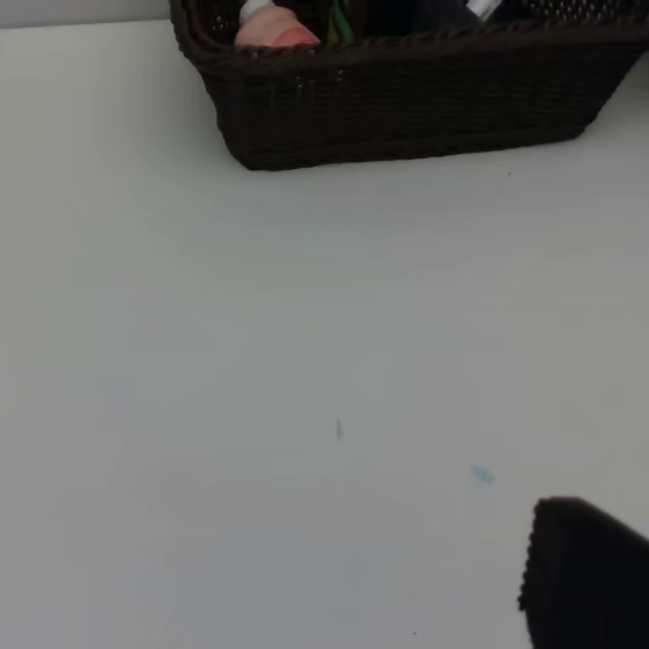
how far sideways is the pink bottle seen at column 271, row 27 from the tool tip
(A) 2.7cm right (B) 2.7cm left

(A) 2.7cm right

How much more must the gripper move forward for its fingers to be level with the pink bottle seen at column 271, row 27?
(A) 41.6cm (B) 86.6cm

(A) 41.6cm

